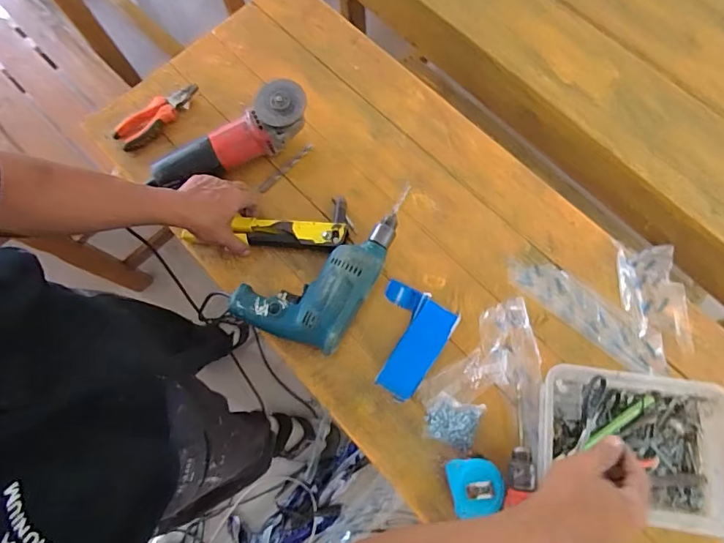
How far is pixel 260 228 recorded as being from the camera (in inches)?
27.72

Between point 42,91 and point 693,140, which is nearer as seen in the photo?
point 693,140

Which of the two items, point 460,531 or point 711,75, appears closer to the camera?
point 460,531

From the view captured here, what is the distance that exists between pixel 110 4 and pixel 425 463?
1786 mm

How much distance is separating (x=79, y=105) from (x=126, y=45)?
0.539m

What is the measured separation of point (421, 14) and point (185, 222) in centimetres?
61.3

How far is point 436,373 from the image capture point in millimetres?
643

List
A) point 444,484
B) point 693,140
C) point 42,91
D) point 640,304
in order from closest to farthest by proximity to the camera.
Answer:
1. point 444,484
2. point 640,304
3. point 693,140
4. point 42,91

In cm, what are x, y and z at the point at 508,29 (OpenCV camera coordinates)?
(24.2, -39.9, 76.9)

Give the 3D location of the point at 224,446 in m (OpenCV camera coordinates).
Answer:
(-0.217, 0.275, 0.731)

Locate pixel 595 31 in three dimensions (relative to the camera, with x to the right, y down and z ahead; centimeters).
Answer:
(39.1, -40.1, 77.8)

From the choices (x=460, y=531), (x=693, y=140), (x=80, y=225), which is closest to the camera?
(x=460, y=531)

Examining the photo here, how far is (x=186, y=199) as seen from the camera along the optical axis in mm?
602

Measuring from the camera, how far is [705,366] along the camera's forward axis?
0.632 metres

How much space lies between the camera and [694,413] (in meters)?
0.602

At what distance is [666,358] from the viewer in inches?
24.93

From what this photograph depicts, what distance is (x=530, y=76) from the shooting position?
763mm

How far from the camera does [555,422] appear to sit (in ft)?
1.963

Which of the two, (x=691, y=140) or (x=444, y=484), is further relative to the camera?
(x=691, y=140)

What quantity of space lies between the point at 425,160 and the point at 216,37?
44.6 centimetres

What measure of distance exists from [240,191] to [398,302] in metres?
0.278

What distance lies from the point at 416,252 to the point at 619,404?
33.4 centimetres

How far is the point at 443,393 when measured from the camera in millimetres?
623
